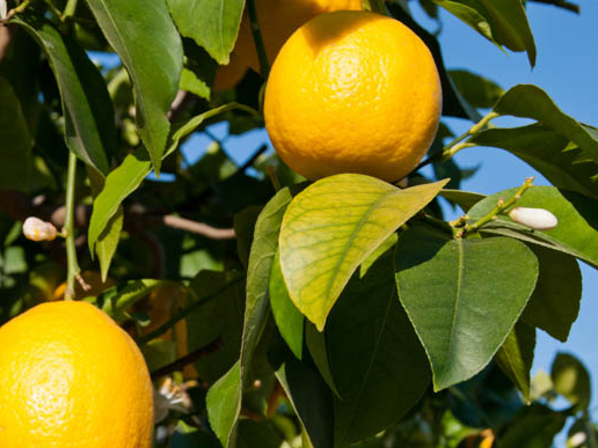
Question: camera to the ripe lemon at pixel (64, 412) distance pls
Answer: around 52.3 cm

Question: How far is it from the lemon stem at pixel (71, 228) over to the ripe lemon at pixel (64, 412)?
Answer: around 11.3 cm

Question: Give me the range from the camera to the lemon stem at pixel (71, 228).
Answer: around 60.8 cm

